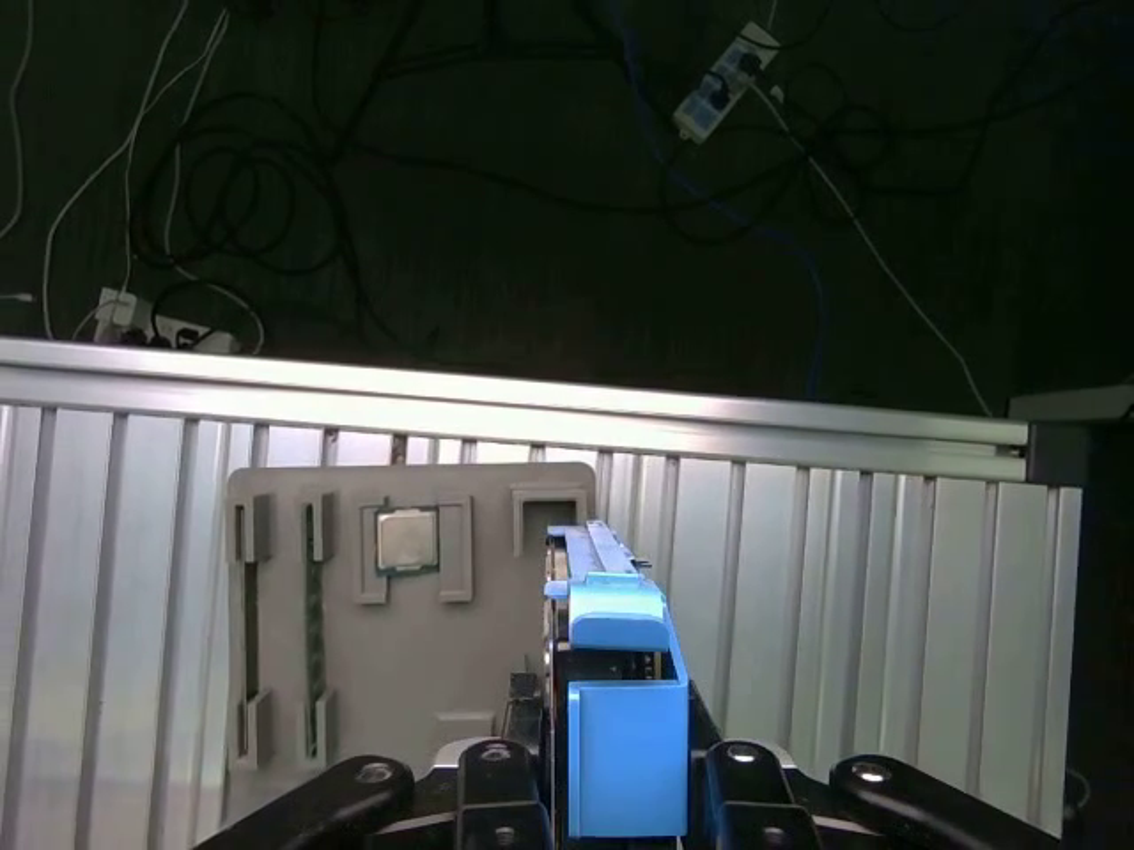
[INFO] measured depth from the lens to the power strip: 126.4cm
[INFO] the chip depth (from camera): 38.9cm
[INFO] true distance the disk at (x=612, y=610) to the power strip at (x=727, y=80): 134.8cm
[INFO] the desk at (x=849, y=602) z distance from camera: 42.1cm
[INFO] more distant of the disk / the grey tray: the grey tray
